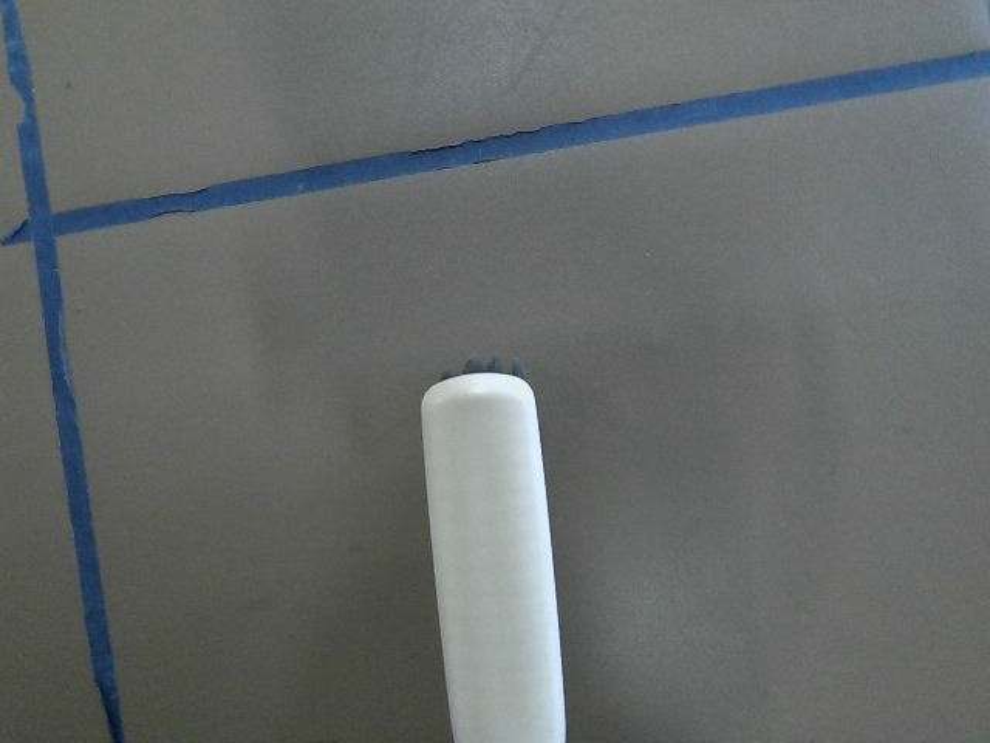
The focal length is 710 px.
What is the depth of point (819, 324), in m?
0.29
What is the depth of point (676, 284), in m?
0.29
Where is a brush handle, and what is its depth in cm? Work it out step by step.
Position in the image: (486, 491)
Endpoints: (435, 565), (551, 554)
Apparent size = √((551 - 435)² + (565 - 554)²) = 117 px
True size ≈ 3.9 cm
Depth = focal length · true size / apparent size = 710 · 3.9 / 117 = 23.7 cm
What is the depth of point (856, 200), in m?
0.29
